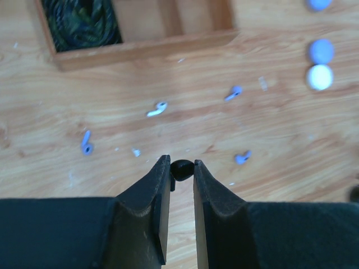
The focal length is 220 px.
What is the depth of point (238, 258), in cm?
3.8
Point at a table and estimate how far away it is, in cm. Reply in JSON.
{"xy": [292, 191], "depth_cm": 40.4}
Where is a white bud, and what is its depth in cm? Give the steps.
Location: (157, 109)
Endpoints: (149, 117), (166, 102)
Apparent span = sqrt((166 - 149)^2 + (117 - 102)^2) = 23 px
Real span ≈ 3.3 cm
Depth = focal length * real span / apparent span = 220 * 3.3 / 23 = 31.6 cm
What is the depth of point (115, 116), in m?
0.313
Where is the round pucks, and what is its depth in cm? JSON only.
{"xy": [320, 77], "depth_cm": 41.1}
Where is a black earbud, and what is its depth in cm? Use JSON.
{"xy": [180, 171], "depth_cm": 14.3}
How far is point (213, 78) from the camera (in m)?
0.363
